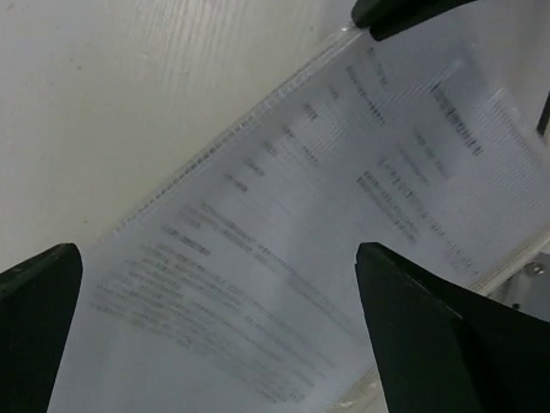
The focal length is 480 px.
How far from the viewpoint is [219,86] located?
0.918 feet

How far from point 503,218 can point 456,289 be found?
8.60 inches

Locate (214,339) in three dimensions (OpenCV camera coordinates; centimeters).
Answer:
(-3.8, 8.1, 29.2)

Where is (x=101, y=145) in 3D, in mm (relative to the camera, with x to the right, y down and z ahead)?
(-102, -36, 274)

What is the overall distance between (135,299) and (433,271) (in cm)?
18.5

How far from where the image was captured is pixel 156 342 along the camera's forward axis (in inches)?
11.65

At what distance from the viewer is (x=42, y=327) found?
0.118m

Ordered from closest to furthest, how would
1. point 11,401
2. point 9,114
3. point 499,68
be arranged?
point 11,401 → point 9,114 → point 499,68

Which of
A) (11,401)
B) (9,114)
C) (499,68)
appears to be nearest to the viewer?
(11,401)

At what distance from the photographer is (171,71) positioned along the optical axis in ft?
0.897

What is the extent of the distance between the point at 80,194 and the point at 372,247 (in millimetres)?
198

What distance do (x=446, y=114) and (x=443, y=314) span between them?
210 mm

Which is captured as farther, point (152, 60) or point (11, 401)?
point (152, 60)

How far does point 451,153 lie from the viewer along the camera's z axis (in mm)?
280

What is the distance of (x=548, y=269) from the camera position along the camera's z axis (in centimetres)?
32.7

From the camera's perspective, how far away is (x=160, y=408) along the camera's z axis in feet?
1.014

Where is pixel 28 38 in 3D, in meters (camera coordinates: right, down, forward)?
(-0.138, -0.094, 0.256)

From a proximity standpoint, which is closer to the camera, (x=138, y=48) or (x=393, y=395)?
(x=393, y=395)

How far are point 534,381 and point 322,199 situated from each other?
8.45 inches

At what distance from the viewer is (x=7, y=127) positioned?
26.3 centimetres

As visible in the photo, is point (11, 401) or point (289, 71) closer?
point (11, 401)

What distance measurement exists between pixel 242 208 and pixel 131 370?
129mm

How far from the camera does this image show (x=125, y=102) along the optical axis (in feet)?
0.892
